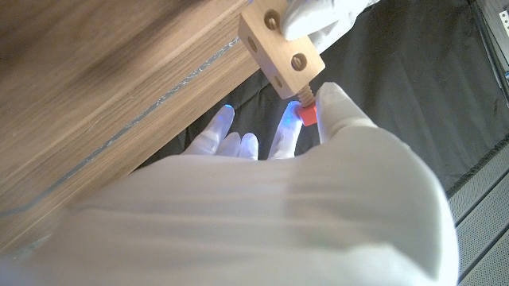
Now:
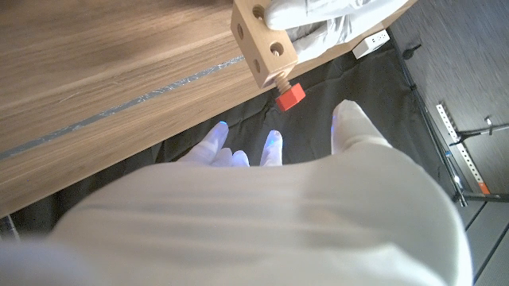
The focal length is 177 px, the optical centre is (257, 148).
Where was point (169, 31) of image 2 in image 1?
[170, 30]
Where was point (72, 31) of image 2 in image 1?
[77, 68]
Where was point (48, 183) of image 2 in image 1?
[102, 185]
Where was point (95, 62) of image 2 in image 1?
[107, 87]
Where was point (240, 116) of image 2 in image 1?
[258, 85]
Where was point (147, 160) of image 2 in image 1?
[176, 147]
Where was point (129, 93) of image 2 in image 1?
[146, 101]
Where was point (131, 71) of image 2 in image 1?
[143, 82]
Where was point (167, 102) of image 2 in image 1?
[183, 95]
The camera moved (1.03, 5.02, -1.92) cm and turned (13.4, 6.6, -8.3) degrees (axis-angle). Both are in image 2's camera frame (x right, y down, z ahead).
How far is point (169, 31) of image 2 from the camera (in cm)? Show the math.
Same point in image 1: (170, 30)
Lens distortion: small, but non-square pixels can throw off triangulation
Depth ≈ 22.0 cm
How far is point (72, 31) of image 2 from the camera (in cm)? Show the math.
Same point in image 1: (77, 68)
Lens distortion: small, but non-square pixels can throw off triangulation
Depth ≈ 16.6 cm
